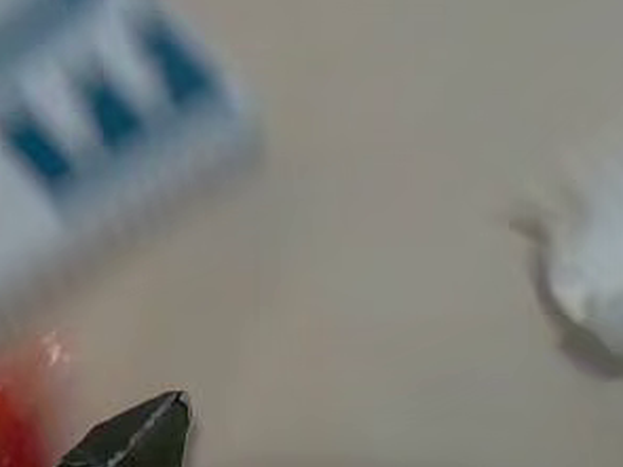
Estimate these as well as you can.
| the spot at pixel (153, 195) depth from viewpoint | 13.9cm |
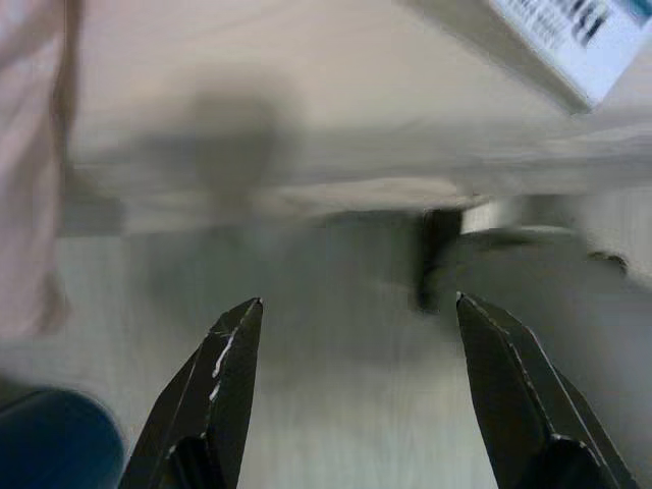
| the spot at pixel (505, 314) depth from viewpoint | 9.8cm |
